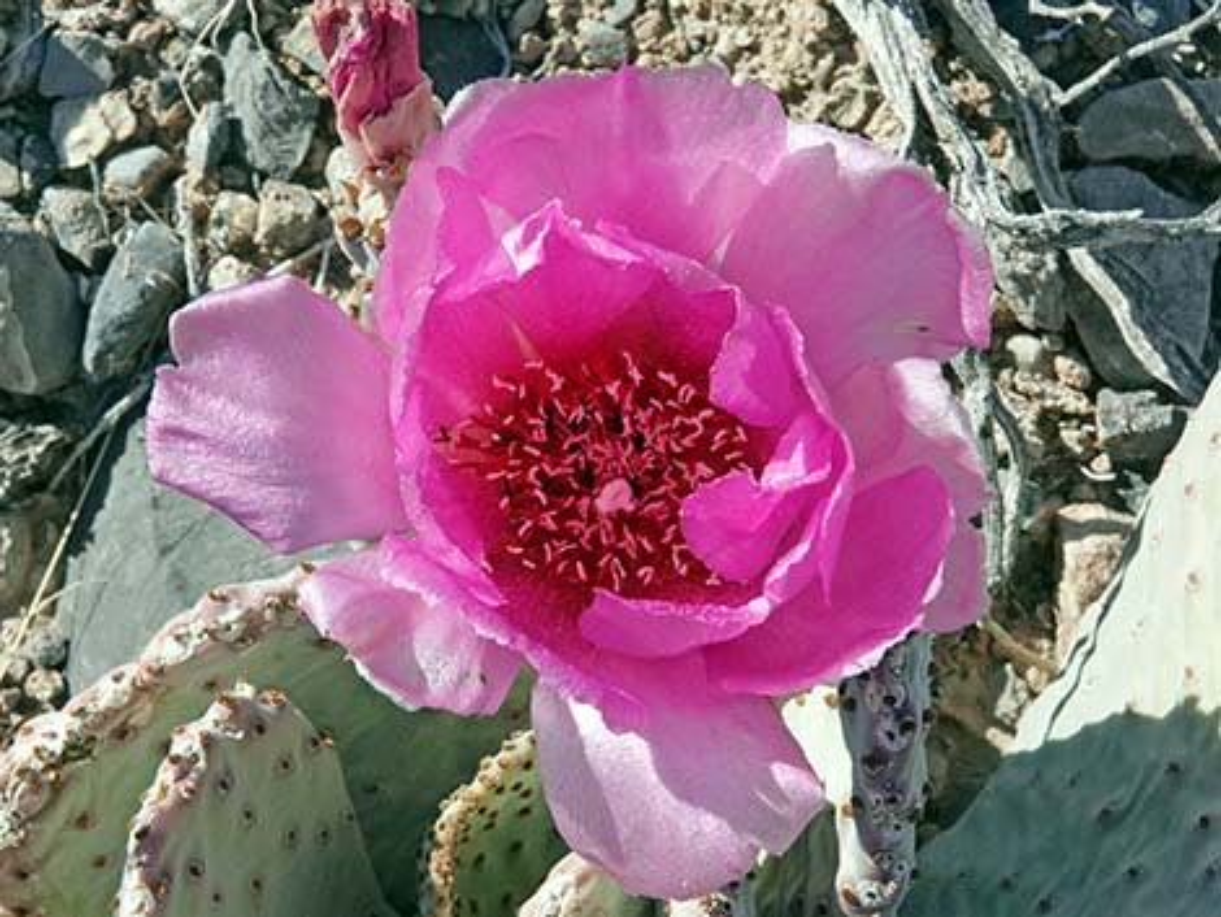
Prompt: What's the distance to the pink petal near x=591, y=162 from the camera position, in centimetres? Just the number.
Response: 23.9

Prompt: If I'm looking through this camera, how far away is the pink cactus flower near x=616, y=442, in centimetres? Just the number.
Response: 25.7

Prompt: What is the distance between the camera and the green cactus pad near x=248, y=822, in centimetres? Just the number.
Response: 26.9

